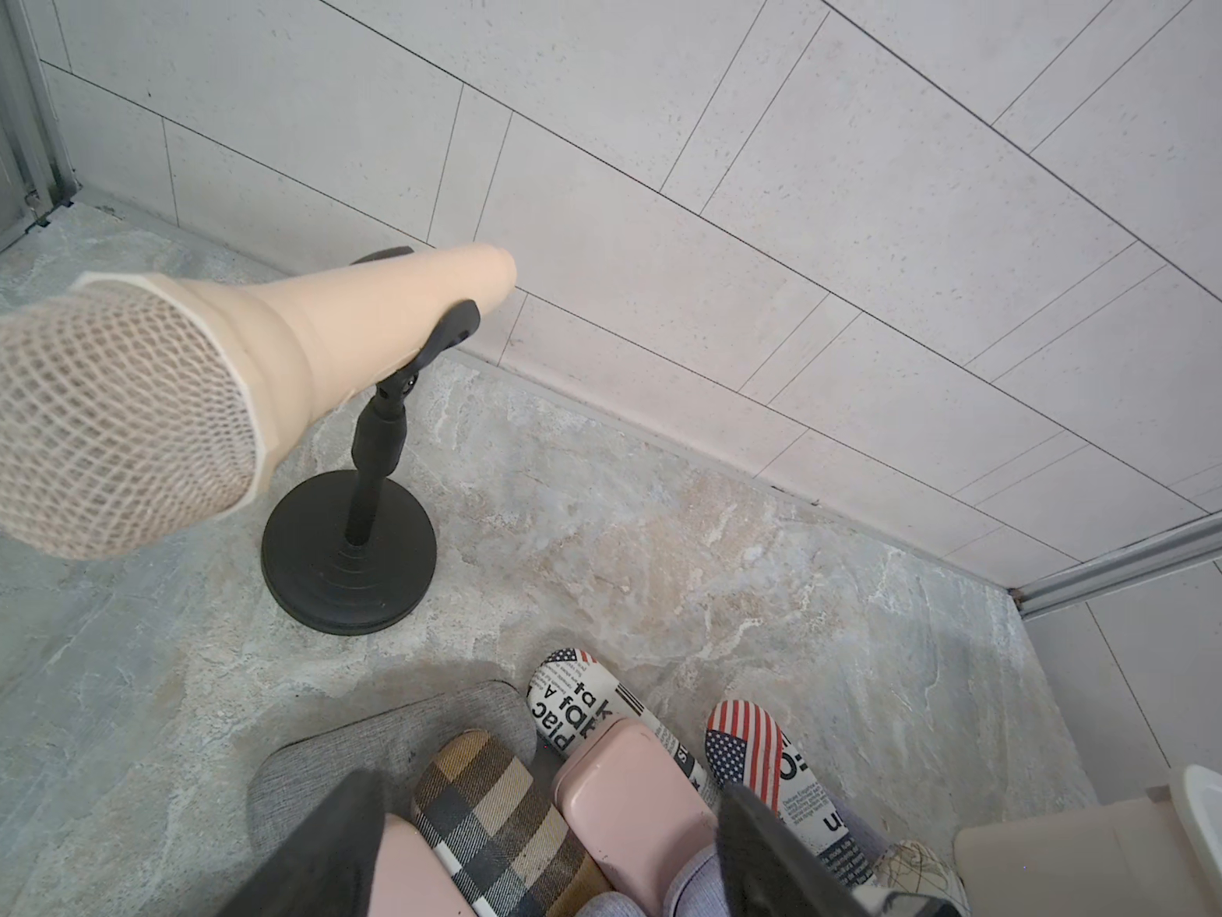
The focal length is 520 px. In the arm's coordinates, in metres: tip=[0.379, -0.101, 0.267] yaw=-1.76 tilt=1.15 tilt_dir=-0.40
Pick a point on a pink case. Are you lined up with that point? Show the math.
Pink case: at (628, 801)
Going straight down, the gripper lands at: (360, 860)
Error right in the picture ≈ 0.136 m
Error up in the picture ≈ 0.025 m
Picture right, in the arm's axes = (cos(yaw), sin(yaw)) = (cos(-1.76), sin(-1.76)) = (-0.188, -0.982)
Picture up, in the arm's axes = (-sin(yaw), cos(yaw)) = (0.982, -0.188)
Move = error right * picture right + error up * picture up = 0.136 * (-0.188, -0.982) + 0.025 * (0.982, -0.188) = (-0.001, -0.138) m
New position = tip + move = (0.379, -0.101) + (-0.001, -0.138) = (0.378, -0.239) m
Length of the move = sqrt((-0.001)^2 + (-0.138)^2) = 0.138 m
Lined up (within 0.02 m)? 0.138 >= 0.02, so no
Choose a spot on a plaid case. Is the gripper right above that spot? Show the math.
Plaid case: at (500, 810)
Going straight down, the gripper lands at: (360, 860)
Error right in the picture ≈ 0.058 m
Error up in the picture ≈ 0.018 m
Picture right, in the arm's axes = (cos(yaw), sin(yaw)) = (cos(-1.76), sin(-1.76)) = (-0.188, -0.982)
Picture up, in the arm's axes = (-sin(yaw), cos(yaw)) = (0.982, -0.188)
Move = error right * picture right + error up * picture up = 0.058 * (-0.188, -0.982) + 0.018 * (0.982, -0.188) = (0.007, -0.060) m
New position = tip + move = (0.379, -0.101) + (0.007, -0.060) = (0.386, -0.161) m
Length of the move = sqrt(0.007^2 + (-0.060)^2) = 0.060 m
Lined up (within 0.02 m)? 0.060 >= 0.02, so no
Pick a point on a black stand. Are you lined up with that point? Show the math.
Black stand: at (350, 550)
Going straight down, the gripper lands at: (360, 860)
Error right in the picture ≈ -0.042 m
Error up in the picture ≈ 0.158 m
Picture right, in the arm's axes = (cos(yaw), sin(yaw)) = (cos(-1.76), sin(-1.76)) = (-0.188, -0.982)
Picture up, in the arm's axes = (-sin(yaw), cos(yaw)) = (0.982, -0.188)
Move = error right * picture right + error up * picture up = -0.042 * (-0.188, -0.982) + 0.158 * (0.982, -0.188) = (0.163, 0.012) m
New position = tip + move = (0.379, -0.101) + (0.163, 0.012) = (0.542, -0.089) m
Length of the move = sqrt(0.163^2 + 0.012^2) = 0.163 m
Lined up (within 0.02 m)? 0.163 >= 0.02, so no
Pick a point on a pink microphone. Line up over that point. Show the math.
Pink microphone: at (96, 421)
Going straight down, the gripper lands at: (360, 860)
Error right in the picture ≈ -0.087 m
Error up in the picture ≈ 0.044 m
Picture right, in the arm's axes = (cos(yaw), sin(yaw)) = (cos(-1.76), sin(-1.76)) = (-0.188, -0.982)
Picture up, in the arm's axes = (-sin(yaw), cos(yaw)) = (0.982, -0.188)
Move = error right * picture right + error up * picture up = -0.087 * (-0.188, -0.982) + 0.044 * (0.982, -0.188) = (0.060, 0.077) m
New position = tip + move = (0.379, -0.101) + (0.060, 0.077) = (0.439, -0.024) m
Length of the move = sqrt(0.060^2 + 0.077^2) = 0.098 m
Lined up to begin with (within 0.02 m)? 0.098 >= 0.02, so no
